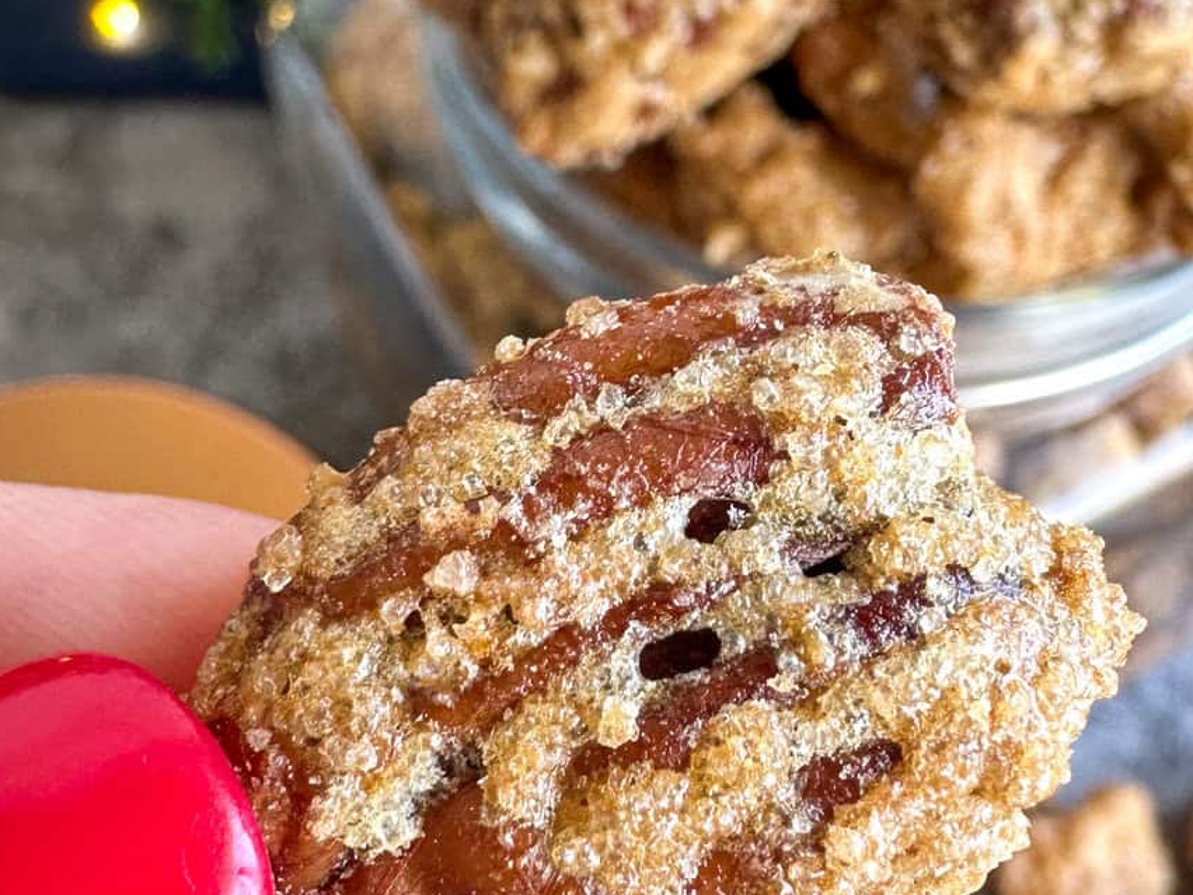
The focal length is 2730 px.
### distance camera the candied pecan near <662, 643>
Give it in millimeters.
93

